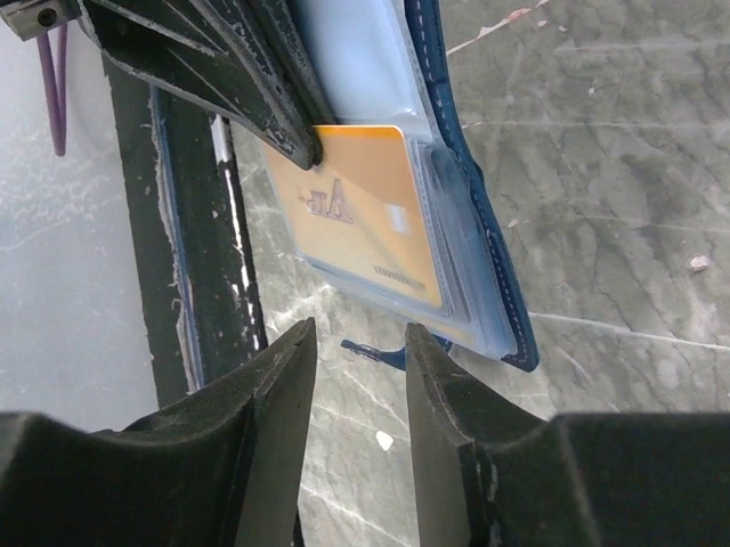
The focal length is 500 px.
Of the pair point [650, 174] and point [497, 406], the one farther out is point [650, 174].
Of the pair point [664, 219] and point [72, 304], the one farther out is point [72, 304].
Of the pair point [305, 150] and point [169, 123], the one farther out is point [169, 123].
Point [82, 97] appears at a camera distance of 43 centimetres.
